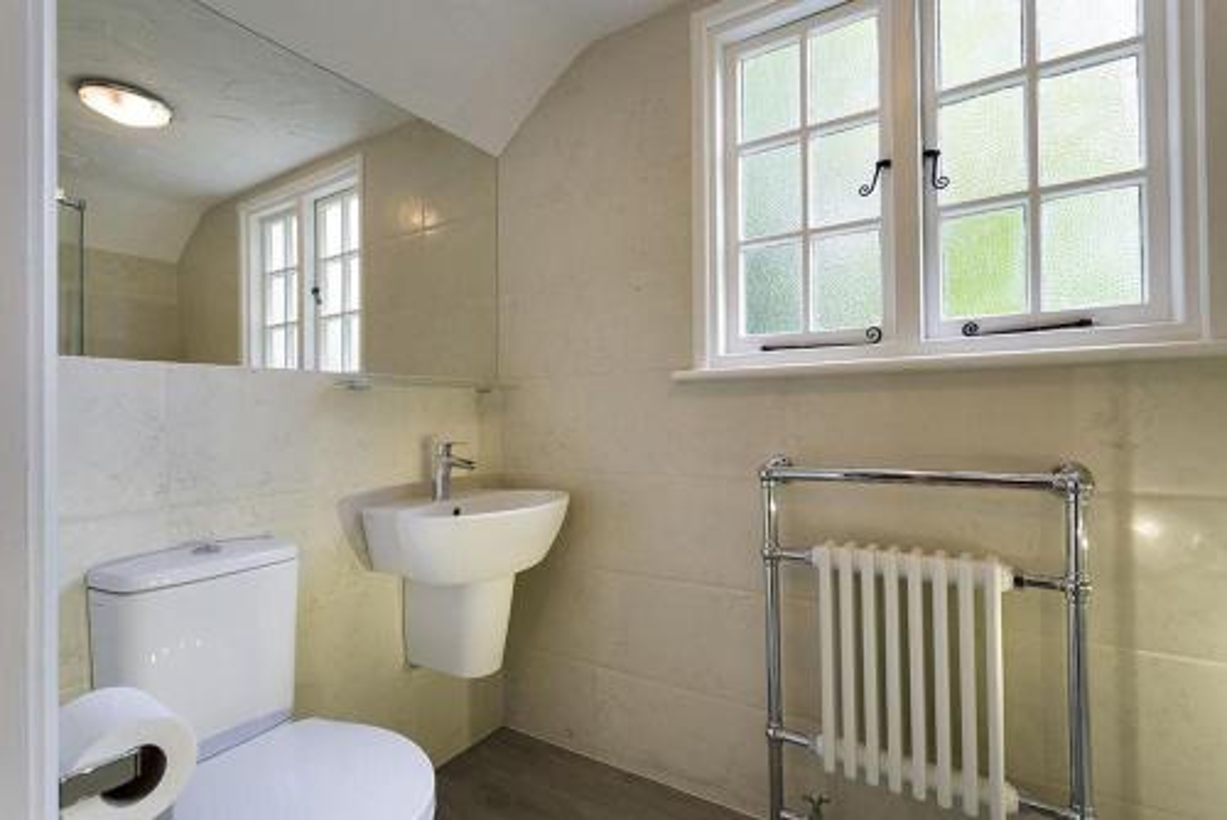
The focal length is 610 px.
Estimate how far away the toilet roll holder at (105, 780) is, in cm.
43.6
